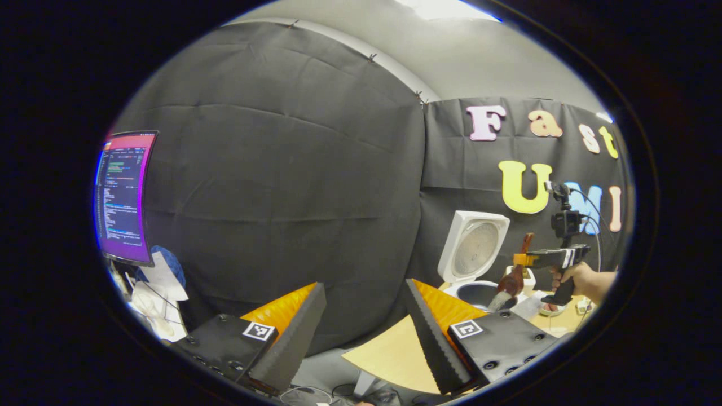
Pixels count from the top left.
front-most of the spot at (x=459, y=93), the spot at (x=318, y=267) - The spot at (x=318, y=267)
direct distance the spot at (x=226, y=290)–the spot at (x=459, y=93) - 153.7 inches
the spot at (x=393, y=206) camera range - 40.2 inches
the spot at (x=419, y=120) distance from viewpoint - 48.6 inches
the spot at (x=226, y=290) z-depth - 16.7 inches
